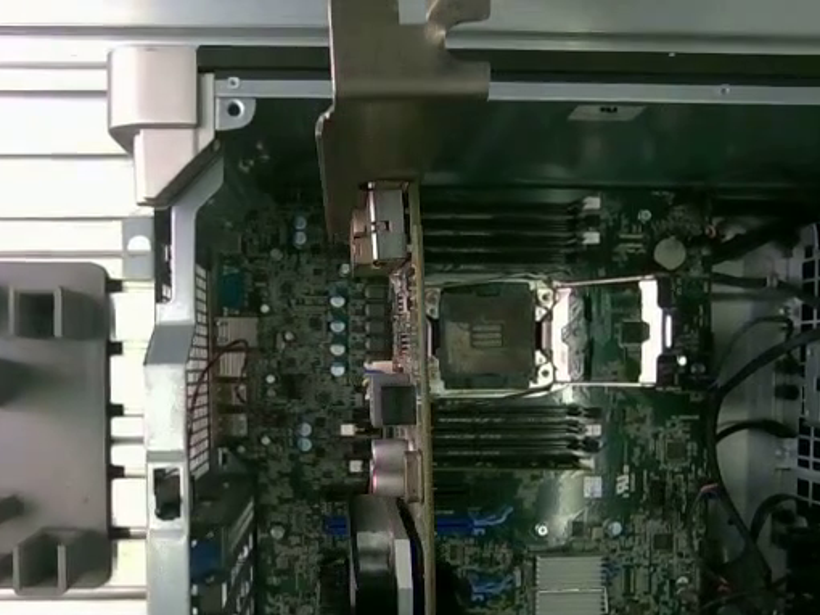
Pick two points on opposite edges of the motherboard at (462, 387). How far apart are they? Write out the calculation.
Actual size: about 23.4 cm
Endpoints: (462, 198), (462, 578)
Apparent size = 578 - 198 = 380 px
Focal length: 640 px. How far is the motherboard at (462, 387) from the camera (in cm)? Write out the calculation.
Distance = focal length * actual size / apparent size = 640 * 23.4 / 380 = 39.4 cm
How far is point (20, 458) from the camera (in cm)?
40.1
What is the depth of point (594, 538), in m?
0.396
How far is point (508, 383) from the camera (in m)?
0.390
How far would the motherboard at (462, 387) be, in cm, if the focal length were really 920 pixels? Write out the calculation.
Distance = focal length * actual size / apparent size = 920 * 23.4 / 380 = 56.7 cm
